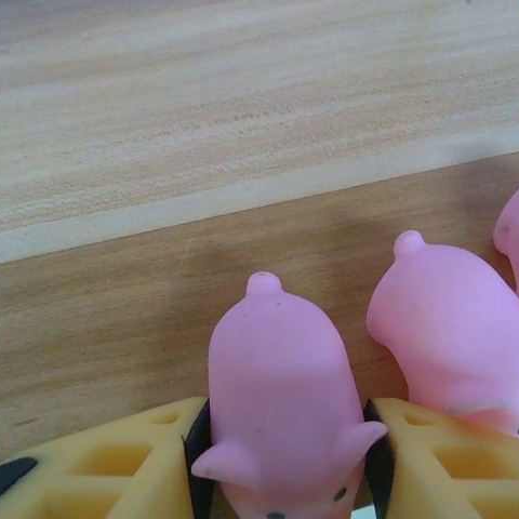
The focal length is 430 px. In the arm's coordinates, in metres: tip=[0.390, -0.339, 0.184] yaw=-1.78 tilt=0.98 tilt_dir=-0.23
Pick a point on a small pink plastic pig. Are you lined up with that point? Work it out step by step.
Small pink plastic pig: pixel (292, 438)
Spot straight below the gripper: (291, 392)
Error right in the picture ≈ -0.001 m
Error up in the picture ≈ -0.011 m
Picture right, in the arm's axes = (cos(yaw), sin(yaw)) = (cos(-1.78), sin(-1.78)) = (-0.208, -0.978)
Picture up, in the arm's axes = (-sin(yaw), cos(yaw)) = (0.978, -0.208)
Move = error right × picture right + error up × picture up = -0.001 × (-0.208, -0.978) + (-0.011) × (0.978, -0.208) = (-0.011, 0.003) m
New position = tip + move = (0.390, -0.339) + (-0.011, 0.003) = (0.379, -0.336) m
Length of the move = √((-0.011)² + 0.003²) = 0.011 m
Lined up (within 0.02 m)? 0.011 < 0.02, so yes
